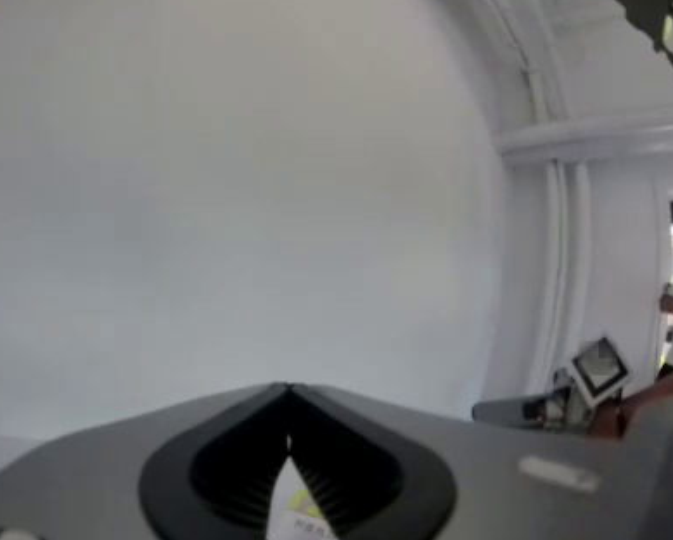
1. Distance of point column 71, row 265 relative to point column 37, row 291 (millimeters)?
~74 mm
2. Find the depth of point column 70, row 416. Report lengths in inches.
~10.7 in
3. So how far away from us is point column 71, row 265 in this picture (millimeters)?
~278 mm
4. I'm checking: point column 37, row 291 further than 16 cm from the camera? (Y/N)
Y
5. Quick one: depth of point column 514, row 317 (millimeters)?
~1719 mm
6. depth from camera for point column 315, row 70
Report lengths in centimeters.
~54.9 cm
